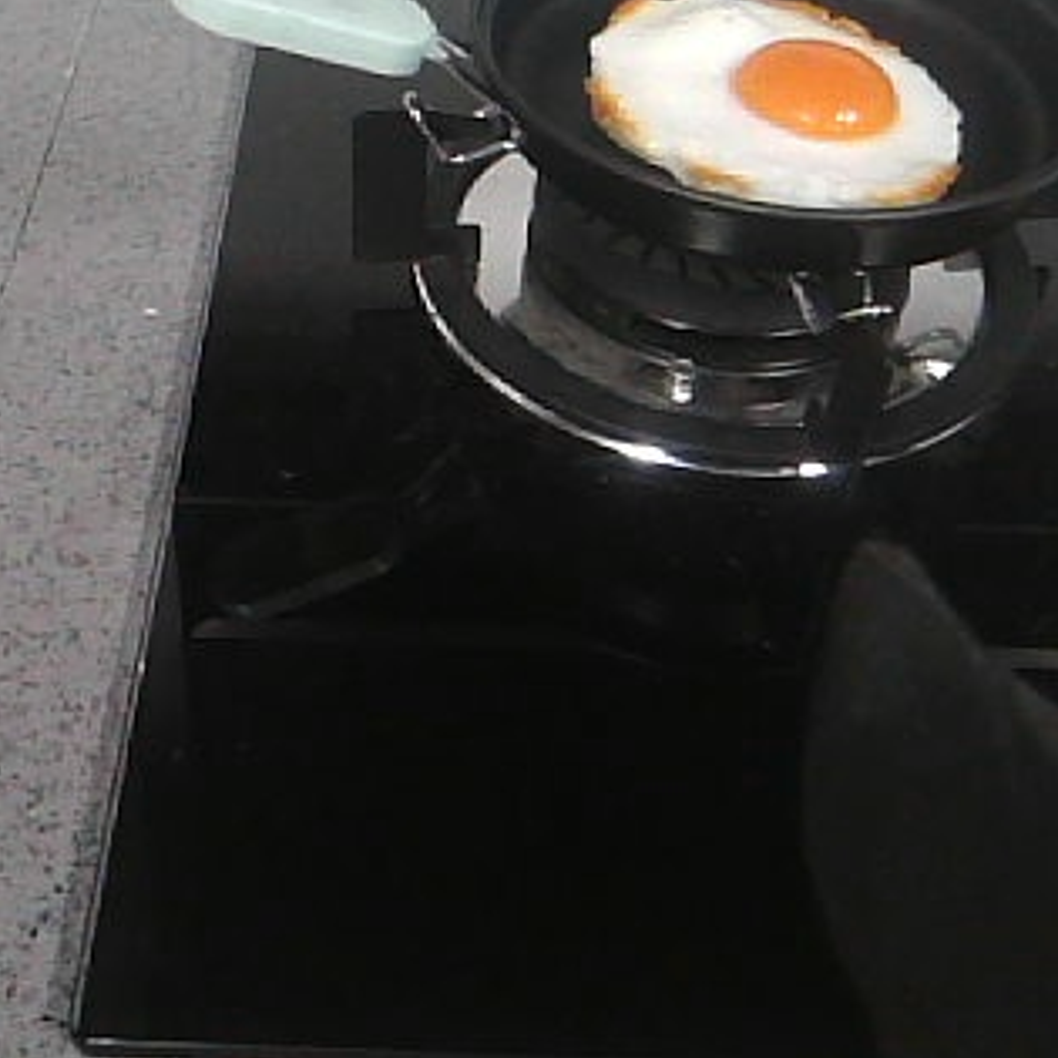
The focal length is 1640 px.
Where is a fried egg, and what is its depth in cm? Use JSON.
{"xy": [780, 102], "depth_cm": 42.0}
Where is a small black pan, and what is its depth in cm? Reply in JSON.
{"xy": [1029, 31], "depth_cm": 44.2}
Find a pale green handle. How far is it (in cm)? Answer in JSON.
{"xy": [307, 8], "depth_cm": 38.3}
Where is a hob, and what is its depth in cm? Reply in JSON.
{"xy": [488, 787], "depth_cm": 35.3}
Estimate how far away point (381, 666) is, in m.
0.376
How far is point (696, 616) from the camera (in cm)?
38.9
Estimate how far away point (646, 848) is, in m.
0.343
